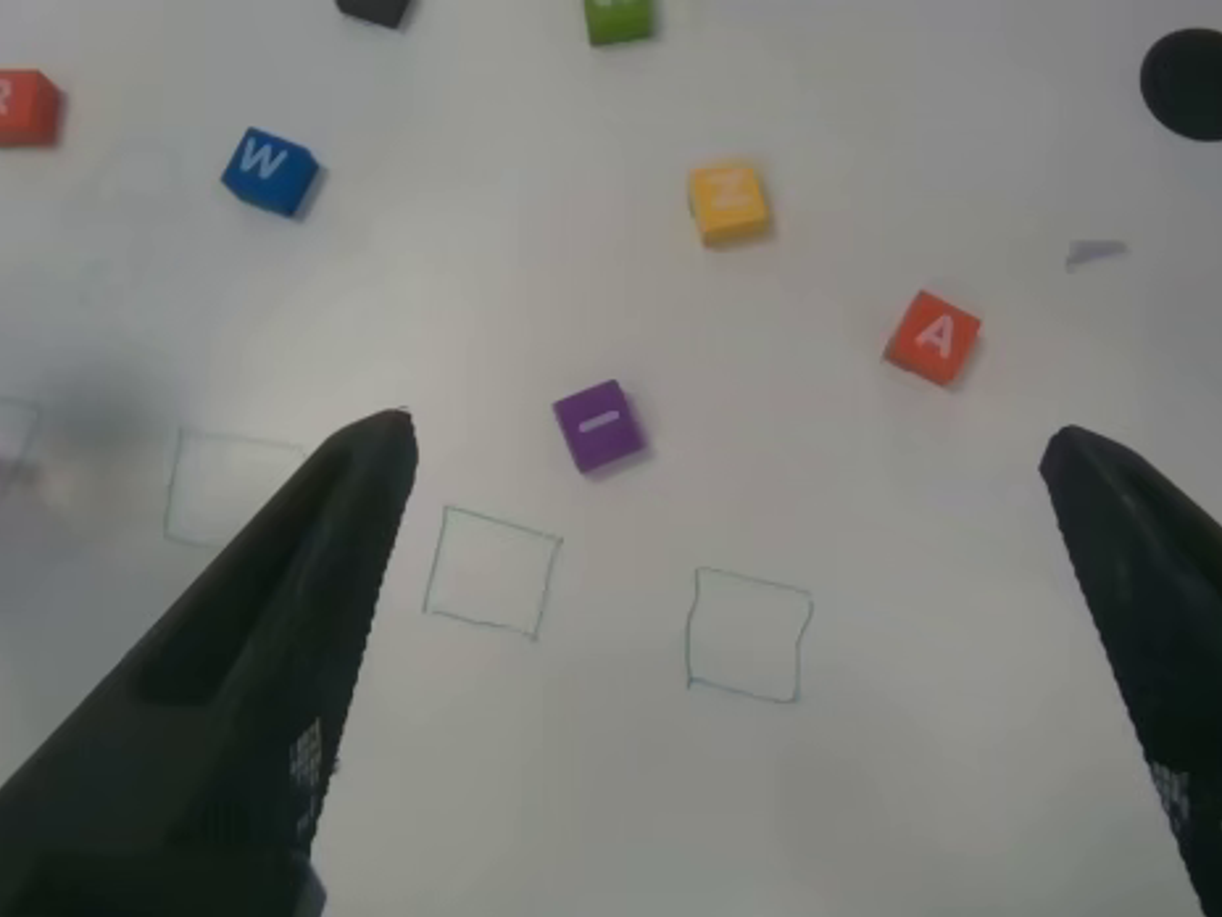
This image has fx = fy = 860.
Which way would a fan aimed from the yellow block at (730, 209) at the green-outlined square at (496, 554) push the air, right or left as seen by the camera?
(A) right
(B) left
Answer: B
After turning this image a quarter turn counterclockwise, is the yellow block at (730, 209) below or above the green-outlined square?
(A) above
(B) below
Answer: A
